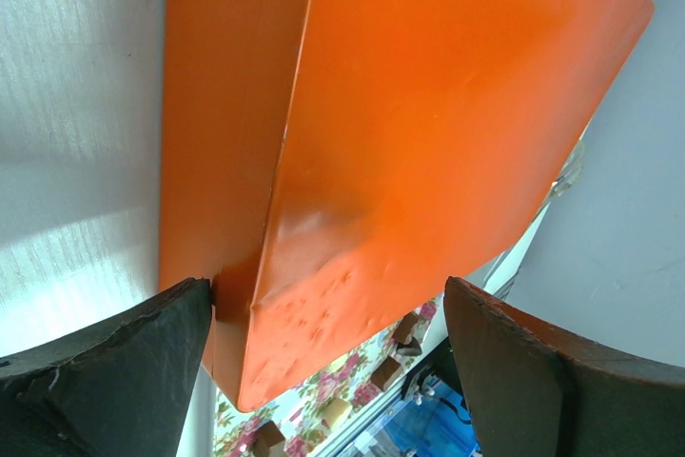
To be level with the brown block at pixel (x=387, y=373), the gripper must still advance 9.5 cm.
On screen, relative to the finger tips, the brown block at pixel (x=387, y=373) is lower.
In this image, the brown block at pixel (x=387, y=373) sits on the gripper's right.
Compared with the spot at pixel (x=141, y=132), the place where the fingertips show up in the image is lower.
